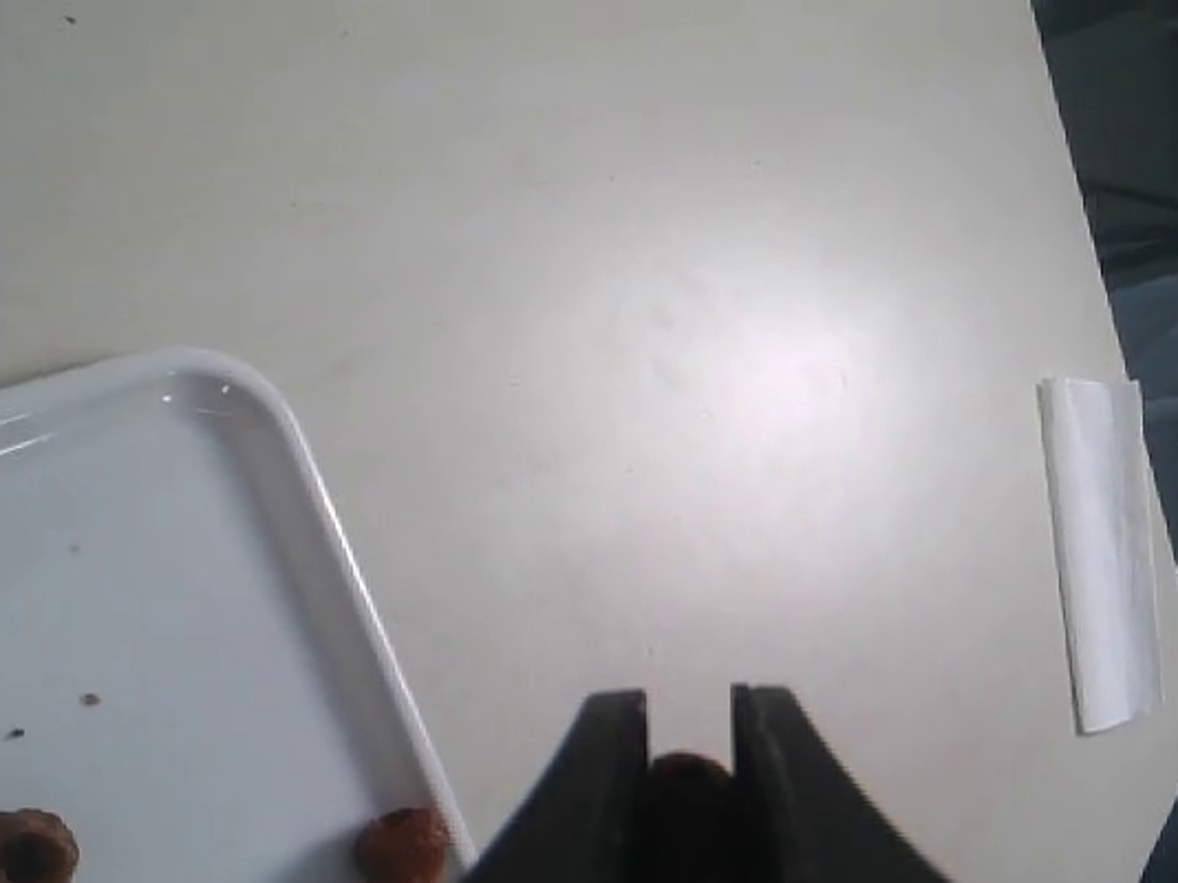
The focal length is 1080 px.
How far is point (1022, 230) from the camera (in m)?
0.76
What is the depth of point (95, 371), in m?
0.27
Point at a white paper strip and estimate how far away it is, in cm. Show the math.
Position in the image: (1090, 420)
Endpoints: (1089, 383), (1119, 722)
Size in pixels = √((1119 - 1089)² + (722 - 383)²) = 340 px
Real size ≈ 23.7 cm
Distance from the camera = focal length × real size / size in pixels = 1080 × 23.7 / 340 = 75.3 cm
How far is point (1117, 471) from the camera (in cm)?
79.1
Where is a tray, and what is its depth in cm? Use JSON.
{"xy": [179, 641], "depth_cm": 28.5}
